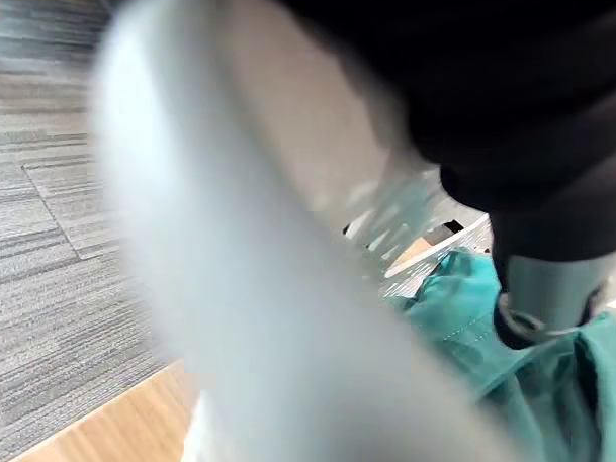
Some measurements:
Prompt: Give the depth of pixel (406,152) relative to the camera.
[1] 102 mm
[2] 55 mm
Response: [2]

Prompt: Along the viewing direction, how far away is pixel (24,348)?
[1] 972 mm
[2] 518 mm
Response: [2]

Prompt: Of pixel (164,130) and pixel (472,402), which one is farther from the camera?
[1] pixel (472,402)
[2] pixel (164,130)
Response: [1]

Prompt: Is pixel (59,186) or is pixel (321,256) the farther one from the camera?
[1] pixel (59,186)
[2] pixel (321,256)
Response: [1]

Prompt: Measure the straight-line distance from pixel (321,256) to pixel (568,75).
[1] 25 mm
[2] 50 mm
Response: [2]

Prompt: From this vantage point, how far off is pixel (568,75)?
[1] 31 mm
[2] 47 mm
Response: [2]

